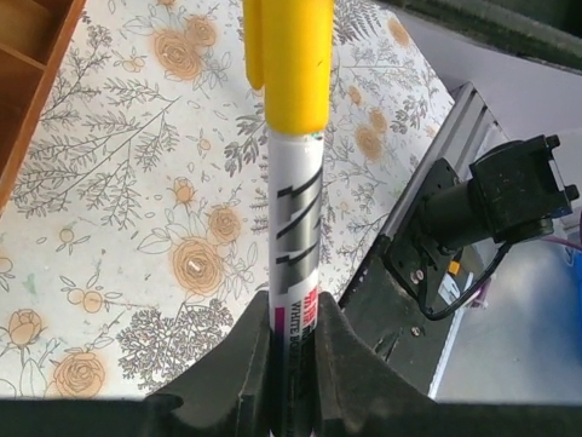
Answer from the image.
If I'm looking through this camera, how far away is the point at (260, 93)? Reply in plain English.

46.2 cm or so.

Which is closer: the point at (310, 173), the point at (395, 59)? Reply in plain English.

It looks like the point at (310, 173) is nearer.

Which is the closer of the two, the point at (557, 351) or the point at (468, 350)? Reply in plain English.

The point at (468, 350), it seems.

